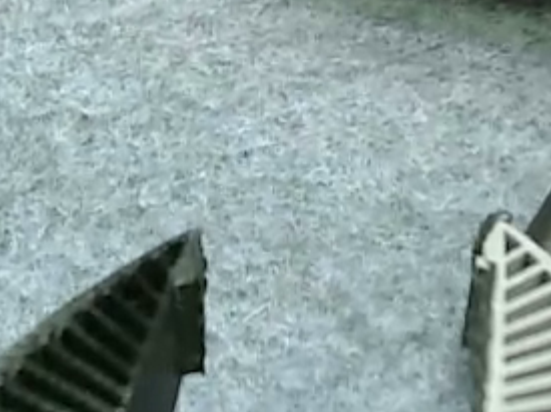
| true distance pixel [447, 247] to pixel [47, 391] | 0.106 m |
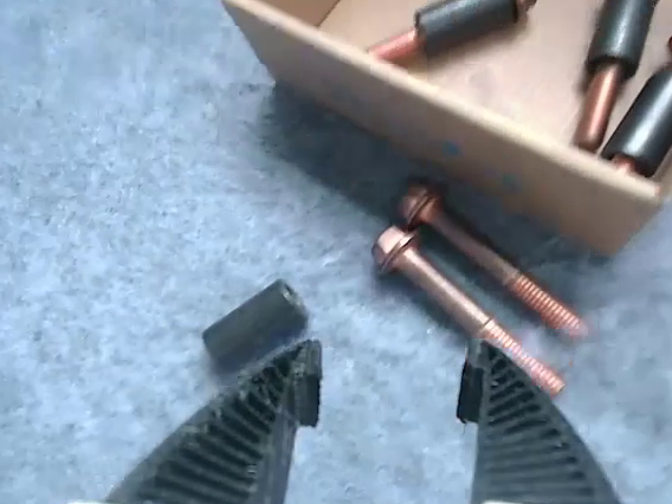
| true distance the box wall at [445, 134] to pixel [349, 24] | 0.092 m |
